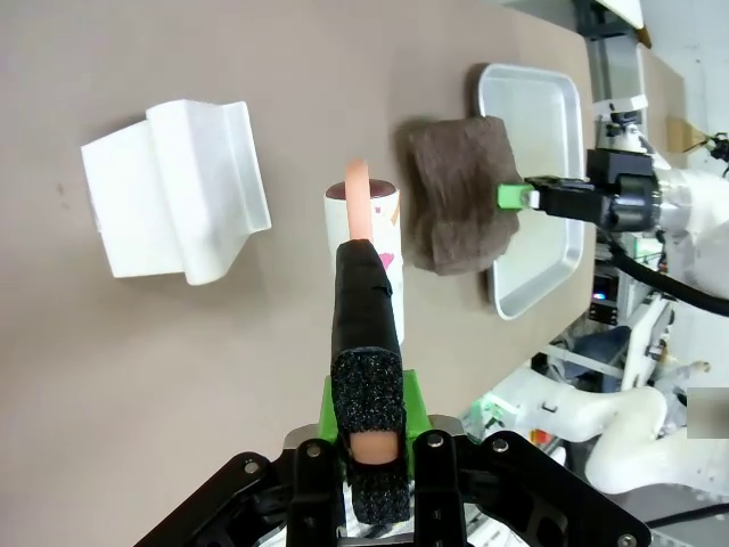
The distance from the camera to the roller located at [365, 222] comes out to 198 millimetres.
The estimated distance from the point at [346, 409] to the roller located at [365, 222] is 110 millimetres.
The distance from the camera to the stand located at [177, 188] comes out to 210 millimetres.
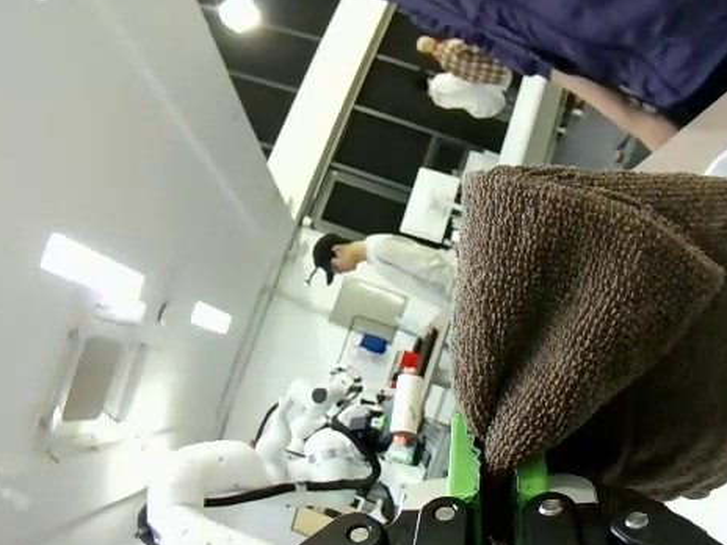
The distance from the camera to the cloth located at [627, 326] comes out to 99 millimetres.
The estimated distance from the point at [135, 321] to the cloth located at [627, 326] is 3516 millimetres.
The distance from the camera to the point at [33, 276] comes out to 2187 millimetres.
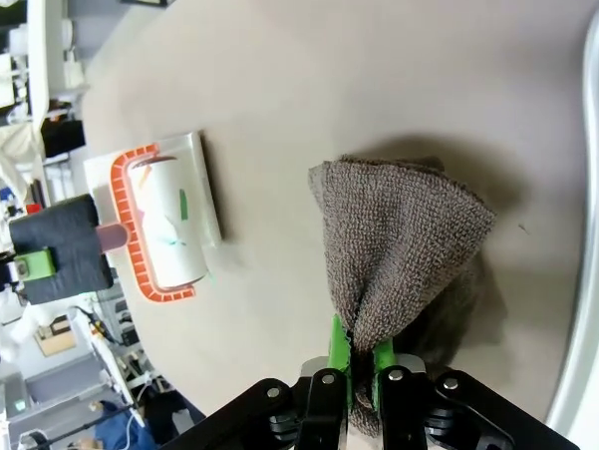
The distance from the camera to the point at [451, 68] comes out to 149 millimetres.
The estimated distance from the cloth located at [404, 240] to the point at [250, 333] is 259 millimetres.
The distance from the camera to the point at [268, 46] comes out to 225 millimetres.
